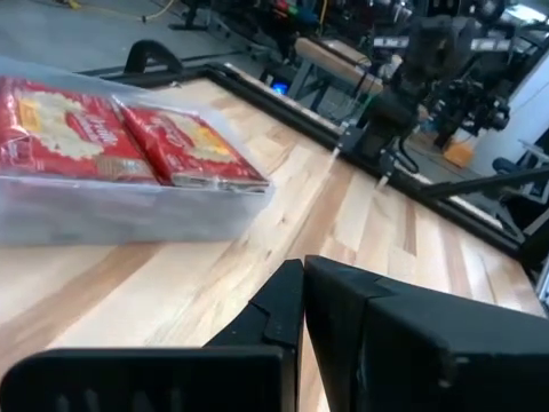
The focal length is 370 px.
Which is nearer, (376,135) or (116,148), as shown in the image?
(116,148)

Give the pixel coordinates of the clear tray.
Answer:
(94, 218)

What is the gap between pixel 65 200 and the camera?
0.813 ft

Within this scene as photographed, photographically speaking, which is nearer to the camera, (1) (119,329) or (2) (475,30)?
(1) (119,329)

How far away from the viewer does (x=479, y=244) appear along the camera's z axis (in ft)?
2.305

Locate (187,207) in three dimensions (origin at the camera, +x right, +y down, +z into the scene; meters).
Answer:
(-0.074, 0.002, 0.313)

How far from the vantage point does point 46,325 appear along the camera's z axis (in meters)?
0.237

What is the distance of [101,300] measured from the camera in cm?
27.1

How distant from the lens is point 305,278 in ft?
0.303

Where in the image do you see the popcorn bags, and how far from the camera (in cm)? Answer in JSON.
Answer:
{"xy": [116, 131], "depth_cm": 32.6}

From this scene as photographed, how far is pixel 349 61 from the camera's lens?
80.86 inches

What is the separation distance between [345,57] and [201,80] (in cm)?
156.0

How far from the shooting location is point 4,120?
269 mm

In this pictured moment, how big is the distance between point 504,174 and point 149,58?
0.678m

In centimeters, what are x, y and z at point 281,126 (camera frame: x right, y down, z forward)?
(1.5, -16.1, 75.4)

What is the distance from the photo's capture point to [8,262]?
26.0 cm

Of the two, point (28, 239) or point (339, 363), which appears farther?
point (28, 239)

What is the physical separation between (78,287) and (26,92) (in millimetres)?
175

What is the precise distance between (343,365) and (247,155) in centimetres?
33.8
